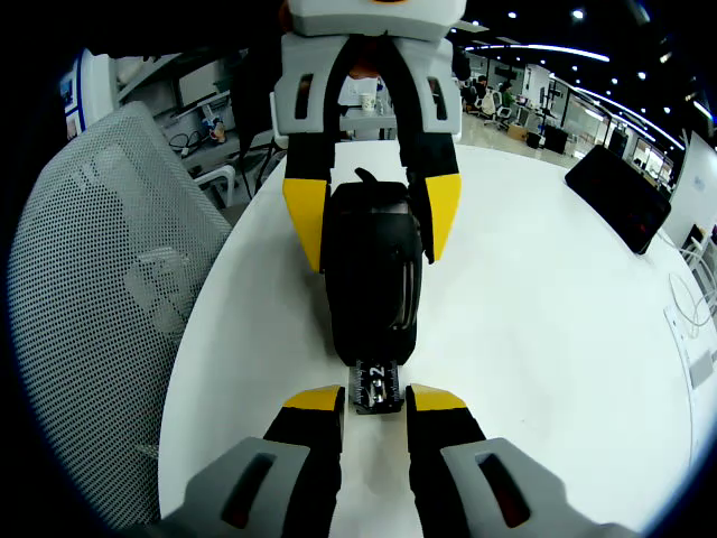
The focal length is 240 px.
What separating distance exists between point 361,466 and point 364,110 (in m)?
1.153

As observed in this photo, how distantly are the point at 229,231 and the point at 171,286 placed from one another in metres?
0.100

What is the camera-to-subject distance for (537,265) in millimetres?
188

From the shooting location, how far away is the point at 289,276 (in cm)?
18.7

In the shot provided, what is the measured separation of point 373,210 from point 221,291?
15.6cm

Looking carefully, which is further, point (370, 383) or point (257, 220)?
point (257, 220)

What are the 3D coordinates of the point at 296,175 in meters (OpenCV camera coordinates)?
(-0.033, -0.046, 0.098)

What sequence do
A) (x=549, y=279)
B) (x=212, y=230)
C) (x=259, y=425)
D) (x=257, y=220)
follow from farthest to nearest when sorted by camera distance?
1. (x=257, y=220)
2. (x=212, y=230)
3. (x=549, y=279)
4. (x=259, y=425)

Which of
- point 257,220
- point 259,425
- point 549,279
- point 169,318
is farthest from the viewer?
point 257,220

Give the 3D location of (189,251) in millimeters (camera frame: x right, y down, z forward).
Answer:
(-174, -23, 185)

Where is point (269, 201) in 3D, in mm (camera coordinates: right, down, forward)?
(-124, -93, 272)

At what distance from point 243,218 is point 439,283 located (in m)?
0.229

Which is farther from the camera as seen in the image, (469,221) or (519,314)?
(469,221)

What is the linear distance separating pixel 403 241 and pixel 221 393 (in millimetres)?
145

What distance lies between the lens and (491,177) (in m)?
0.312

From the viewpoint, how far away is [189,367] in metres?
0.129

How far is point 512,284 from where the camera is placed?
17.4 centimetres

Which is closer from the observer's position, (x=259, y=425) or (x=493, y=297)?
(x=259, y=425)

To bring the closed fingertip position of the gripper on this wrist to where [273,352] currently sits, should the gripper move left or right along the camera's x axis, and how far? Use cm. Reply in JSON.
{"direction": "left", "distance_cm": 6.6}

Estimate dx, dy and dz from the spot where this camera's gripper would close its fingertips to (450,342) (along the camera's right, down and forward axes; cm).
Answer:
(5.0, -1.8, 1.9)

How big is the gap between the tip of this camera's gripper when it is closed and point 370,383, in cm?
1.1

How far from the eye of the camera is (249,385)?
12.6 centimetres

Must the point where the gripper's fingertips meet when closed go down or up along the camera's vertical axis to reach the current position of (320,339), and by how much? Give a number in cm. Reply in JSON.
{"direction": "up", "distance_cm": 2.0}

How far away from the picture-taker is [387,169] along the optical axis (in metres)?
0.318

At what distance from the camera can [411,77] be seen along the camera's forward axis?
0.085 metres

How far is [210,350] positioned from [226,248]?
115 millimetres

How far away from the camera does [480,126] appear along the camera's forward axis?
11.087 feet
